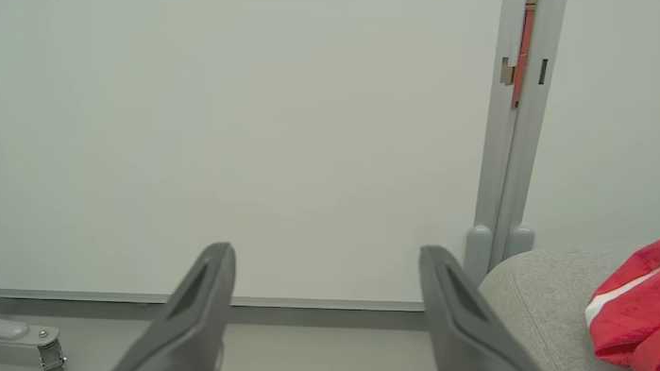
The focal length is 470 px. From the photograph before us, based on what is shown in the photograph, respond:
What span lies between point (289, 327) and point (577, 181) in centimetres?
57.1

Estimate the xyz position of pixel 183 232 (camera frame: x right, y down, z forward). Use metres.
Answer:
(-0.263, 0.086, 0.816)

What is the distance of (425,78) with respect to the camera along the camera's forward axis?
0.702m

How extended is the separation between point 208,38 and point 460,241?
520mm

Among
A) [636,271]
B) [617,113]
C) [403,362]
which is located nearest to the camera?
[636,271]

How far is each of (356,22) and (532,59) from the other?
0.854 feet

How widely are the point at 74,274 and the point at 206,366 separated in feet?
3.017

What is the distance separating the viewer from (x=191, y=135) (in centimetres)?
75.0

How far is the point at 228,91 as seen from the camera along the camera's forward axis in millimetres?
722

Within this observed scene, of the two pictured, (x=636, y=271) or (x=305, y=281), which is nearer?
(x=636, y=271)

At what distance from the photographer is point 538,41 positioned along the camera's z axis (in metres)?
0.681

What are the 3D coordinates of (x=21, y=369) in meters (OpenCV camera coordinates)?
(-0.563, 0.335, 0.785)

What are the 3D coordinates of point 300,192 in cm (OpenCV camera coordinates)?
(-4.9, 1.2, 77.5)

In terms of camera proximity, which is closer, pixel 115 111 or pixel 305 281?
pixel 115 111

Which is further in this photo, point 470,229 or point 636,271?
point 470,229

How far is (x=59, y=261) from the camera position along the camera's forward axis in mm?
855

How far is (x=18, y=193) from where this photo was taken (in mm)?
806

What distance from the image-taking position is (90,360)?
0.803 meters

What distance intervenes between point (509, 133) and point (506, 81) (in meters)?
0.080

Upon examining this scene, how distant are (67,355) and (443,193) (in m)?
0.745

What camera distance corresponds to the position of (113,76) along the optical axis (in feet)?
2.366

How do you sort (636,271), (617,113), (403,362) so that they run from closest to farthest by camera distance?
(636,271), (617,113), (403,362)

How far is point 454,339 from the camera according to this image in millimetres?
83
